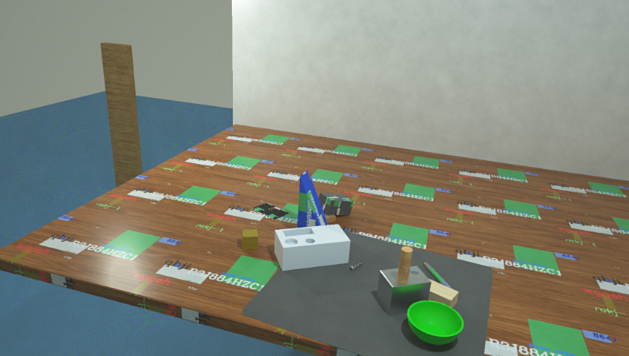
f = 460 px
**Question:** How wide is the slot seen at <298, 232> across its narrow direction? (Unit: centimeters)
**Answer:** 2.7

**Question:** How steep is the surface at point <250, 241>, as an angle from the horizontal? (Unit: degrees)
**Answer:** 90

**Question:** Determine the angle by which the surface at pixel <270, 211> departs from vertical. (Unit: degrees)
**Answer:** 90

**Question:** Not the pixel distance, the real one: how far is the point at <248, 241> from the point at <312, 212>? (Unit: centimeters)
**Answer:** 15.9

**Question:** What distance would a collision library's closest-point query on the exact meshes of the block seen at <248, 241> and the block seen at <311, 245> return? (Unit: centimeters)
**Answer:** 3.8

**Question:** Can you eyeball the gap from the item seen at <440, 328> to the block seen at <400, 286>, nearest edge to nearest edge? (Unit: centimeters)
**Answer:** 1.8

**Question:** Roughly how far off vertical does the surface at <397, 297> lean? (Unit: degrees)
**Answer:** 0

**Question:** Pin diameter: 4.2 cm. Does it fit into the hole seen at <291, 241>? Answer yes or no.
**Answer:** No

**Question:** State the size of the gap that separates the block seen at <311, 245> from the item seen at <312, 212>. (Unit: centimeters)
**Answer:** 1.5

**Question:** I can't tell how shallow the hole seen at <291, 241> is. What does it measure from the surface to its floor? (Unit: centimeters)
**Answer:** 1.0

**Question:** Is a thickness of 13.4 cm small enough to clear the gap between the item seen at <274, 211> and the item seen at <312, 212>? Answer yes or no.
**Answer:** No

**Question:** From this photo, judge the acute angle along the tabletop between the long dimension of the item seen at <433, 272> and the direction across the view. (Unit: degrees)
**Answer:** 73

